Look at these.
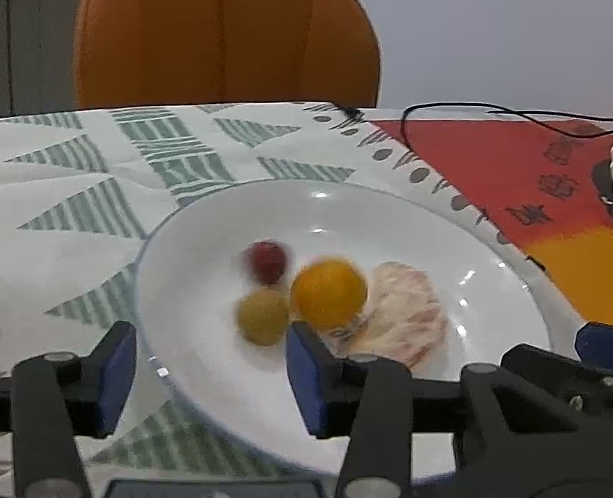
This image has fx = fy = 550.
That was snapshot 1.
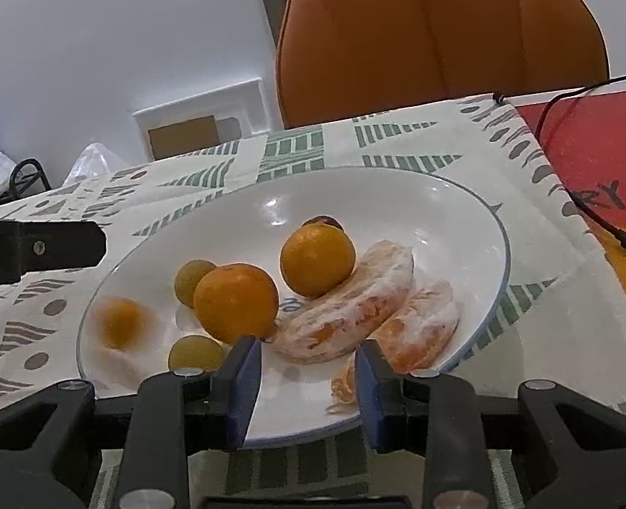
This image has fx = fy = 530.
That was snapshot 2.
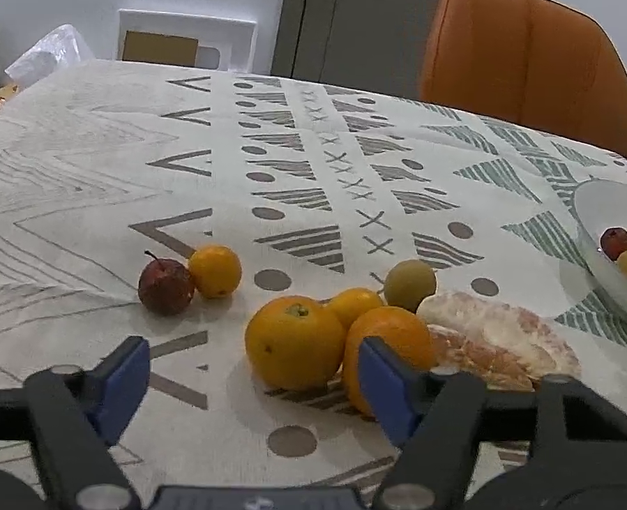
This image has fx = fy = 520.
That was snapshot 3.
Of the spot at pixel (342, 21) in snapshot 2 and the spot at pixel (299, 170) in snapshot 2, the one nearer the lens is the spot at pixel (299, 170) in snapshot 2.
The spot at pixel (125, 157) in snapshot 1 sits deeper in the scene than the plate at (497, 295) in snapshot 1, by 8.9 centimeters.
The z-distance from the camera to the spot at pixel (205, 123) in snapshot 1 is 46.6 centimeters.
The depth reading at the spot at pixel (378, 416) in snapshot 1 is 8.6 centimeters.
